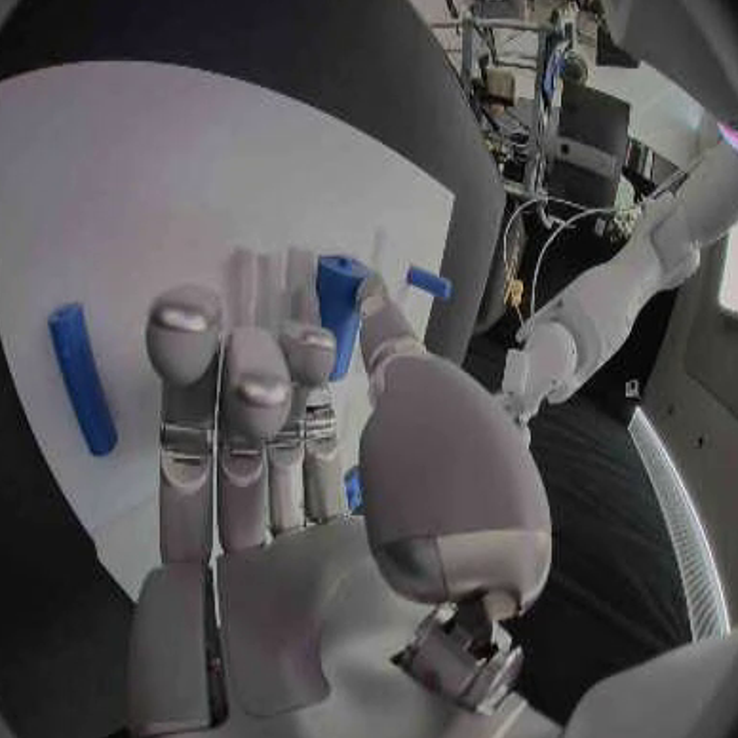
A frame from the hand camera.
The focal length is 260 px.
Of the surface at column 128, row 320 and the surface at column 307, row 103, the one nearer the lens is the surface at column 128, row 320.
Between the surface at column 244, row 286 and the surface at column 238, row 151, the one more in the foreground is the surface at column 238, row 151.
The camera sees the surface at column 466, row 280 at a depth of 48.1 centimeters.
Looking through the camera, the surface at column 181, row 221 is about 8.4 centimeters away.
